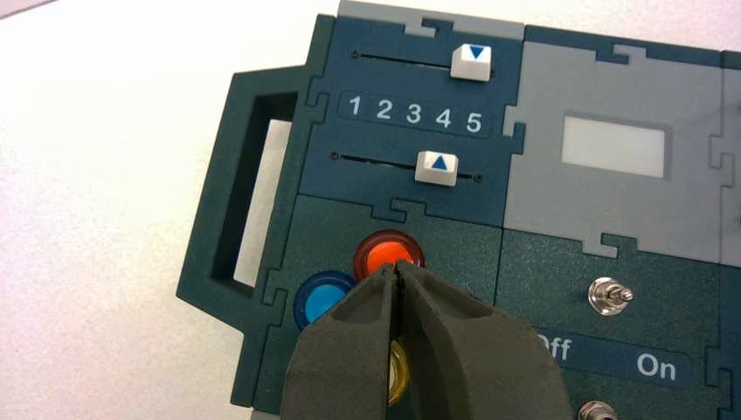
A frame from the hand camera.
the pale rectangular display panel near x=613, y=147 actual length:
5 cm.
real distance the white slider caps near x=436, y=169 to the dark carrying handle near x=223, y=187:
10 cm.
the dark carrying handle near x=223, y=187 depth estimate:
19 cm.
